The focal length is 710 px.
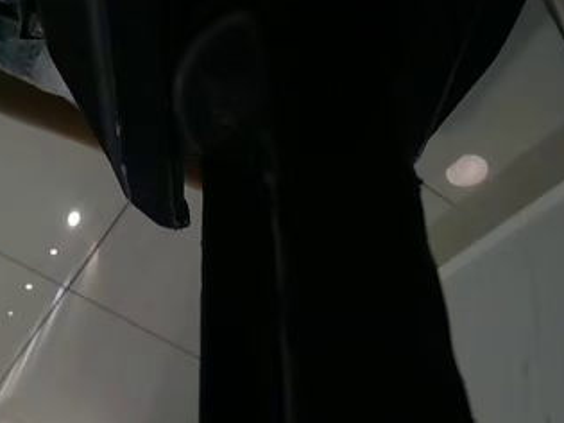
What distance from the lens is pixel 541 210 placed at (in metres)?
0.863

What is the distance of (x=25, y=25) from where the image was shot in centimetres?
71.1

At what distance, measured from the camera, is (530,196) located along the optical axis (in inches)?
34.88

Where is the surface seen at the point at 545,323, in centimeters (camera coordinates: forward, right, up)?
(76.6, 26.8, -11.7)

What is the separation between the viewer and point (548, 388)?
71.3cm

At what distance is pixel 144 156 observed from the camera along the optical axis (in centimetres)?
8.1

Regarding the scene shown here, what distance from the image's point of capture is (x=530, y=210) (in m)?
0.875

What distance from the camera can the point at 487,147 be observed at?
0.924 m

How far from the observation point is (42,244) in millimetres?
1118

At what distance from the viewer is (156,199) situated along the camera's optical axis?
9.2 centimetres
